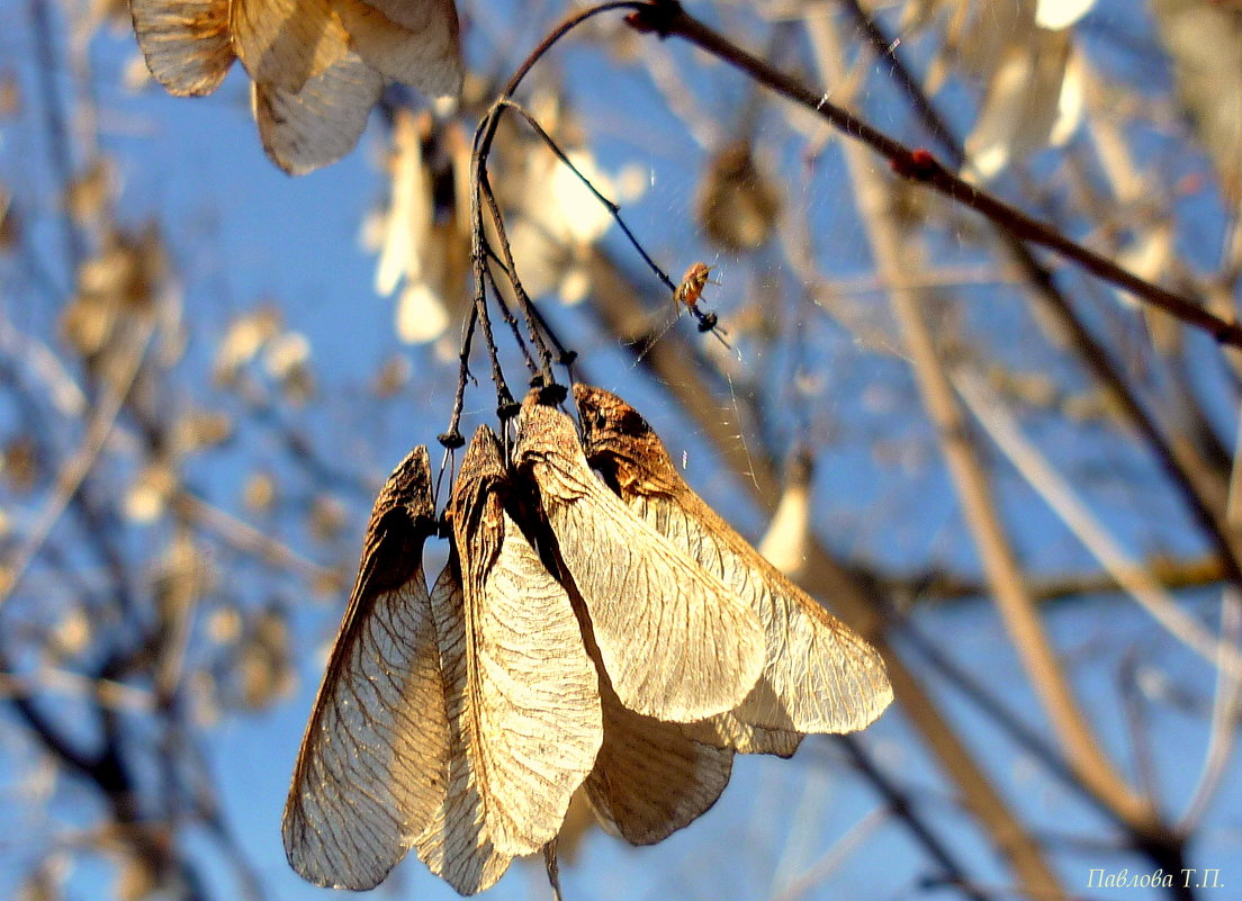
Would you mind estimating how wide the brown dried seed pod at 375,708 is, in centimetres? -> Roughly 1.1 cm.
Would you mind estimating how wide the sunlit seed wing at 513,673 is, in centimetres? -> Roughly 1.1 cm.
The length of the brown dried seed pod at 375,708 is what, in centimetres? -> Roughly 3.7 cm.
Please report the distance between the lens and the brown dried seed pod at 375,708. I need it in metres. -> Roughly 0.134 m.
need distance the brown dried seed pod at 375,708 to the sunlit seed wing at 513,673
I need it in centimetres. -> Roughly 1.4 cm.
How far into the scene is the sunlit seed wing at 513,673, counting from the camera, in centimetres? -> Roughly 12.7 cm.
